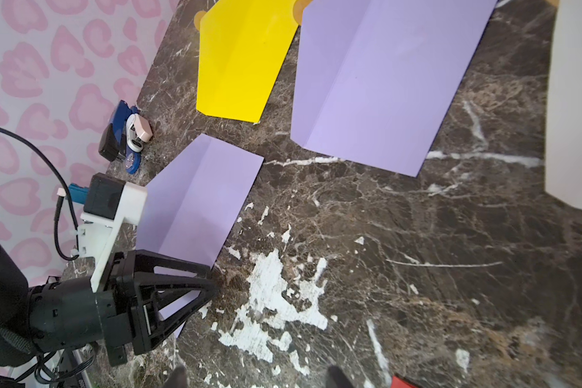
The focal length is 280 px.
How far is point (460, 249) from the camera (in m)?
0.19
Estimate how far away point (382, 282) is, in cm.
21.5
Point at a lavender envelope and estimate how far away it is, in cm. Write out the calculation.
Location: (393, 25)
Opposite edges: (305, 9), (460, 81)
Apparent size = √((460 - 305)² + (81 - 9)²) = 171 px
Actual size ≈ 15.5 cm
Depth = focal length · actual size / apparent size = 280 · 15.5 / 171 = 25.4 cm
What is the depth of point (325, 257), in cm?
24.8
